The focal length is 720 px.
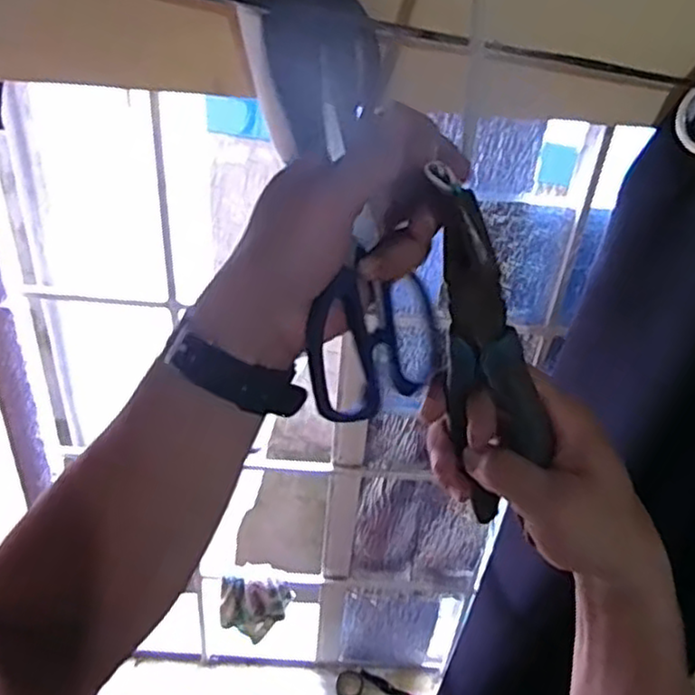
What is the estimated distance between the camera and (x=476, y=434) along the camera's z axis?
37.4 cm

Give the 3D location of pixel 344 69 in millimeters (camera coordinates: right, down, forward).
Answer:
(-2, -195, 504)

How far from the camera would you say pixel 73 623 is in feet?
1.223

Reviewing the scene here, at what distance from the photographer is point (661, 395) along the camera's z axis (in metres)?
0.591

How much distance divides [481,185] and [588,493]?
0.389 meters

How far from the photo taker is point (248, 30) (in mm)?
490

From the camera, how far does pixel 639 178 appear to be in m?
0.566

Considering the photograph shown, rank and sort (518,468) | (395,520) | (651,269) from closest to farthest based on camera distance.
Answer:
1. (518,468)
2. (651,269)
3. (395,520)

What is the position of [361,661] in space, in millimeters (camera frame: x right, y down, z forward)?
(23, 517, 1181)

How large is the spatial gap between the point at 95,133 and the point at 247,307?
23.07 inches

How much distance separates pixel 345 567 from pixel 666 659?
0.708 meters

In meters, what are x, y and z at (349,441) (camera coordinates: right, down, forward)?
(0.003, 0.114, 0.878)

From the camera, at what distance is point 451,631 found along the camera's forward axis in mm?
1121

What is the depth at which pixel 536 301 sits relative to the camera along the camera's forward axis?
741 millimetres

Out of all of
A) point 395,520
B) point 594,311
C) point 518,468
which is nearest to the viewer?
point 518,468

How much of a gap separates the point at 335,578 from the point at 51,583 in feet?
2.348

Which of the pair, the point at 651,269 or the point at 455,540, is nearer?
the point at 651,269

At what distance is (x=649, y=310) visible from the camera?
22.66 inches

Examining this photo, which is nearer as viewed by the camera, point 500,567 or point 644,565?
point 644,565

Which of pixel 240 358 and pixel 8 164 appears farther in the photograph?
pixel 8 164

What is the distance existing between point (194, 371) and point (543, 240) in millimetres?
448

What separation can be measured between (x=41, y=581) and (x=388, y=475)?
1.880ft

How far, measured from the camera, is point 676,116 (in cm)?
52.7
